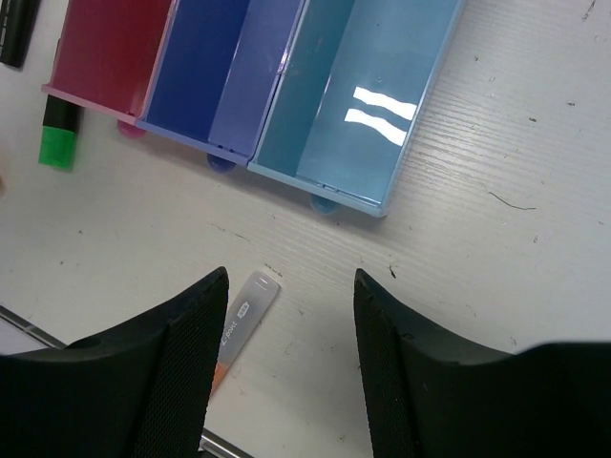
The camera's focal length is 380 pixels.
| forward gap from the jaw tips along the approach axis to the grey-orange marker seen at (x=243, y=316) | 4.6 cm |
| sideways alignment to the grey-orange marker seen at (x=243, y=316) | 4.0 cm left |
